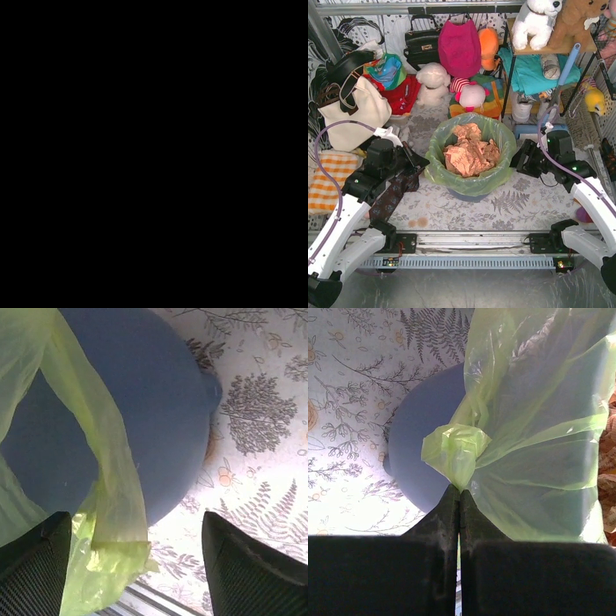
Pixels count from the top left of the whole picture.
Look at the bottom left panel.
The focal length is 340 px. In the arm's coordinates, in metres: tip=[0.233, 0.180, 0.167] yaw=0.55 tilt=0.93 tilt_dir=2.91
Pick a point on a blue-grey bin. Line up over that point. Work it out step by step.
Blue-grey bin: at (142, 391)
Spot straight below the gripper: (278, 456)
Gap right in the image ≈ -0.041 m
Gap up in the image ≈ 0.051 m
Image right, in the arm's axes = (cos(yaw), sin(yaw)) = (cos(0.55), sin(0.55)) = (0.853, 0.523)
Image up, in the arm's axes = (-sin(yaw), cos(yaw)) = (-0.523, 0.853)
Move = gap right * image right + gap up * image up = -0.041 * (0.853, 0.523) + 0.051 * (-0.523, 0.853) = (-0.062, 0.022) m
Goal = tip + move = (0.233, 0.180) + (-0.062, 0.022) = (0.171, 0.202) m
Distance to move = sqrt((-0.062)^2 + 0.022^2) = 0.066 m
Already lined up (within 0.02 m)? 0.066 >= 0.02, so no
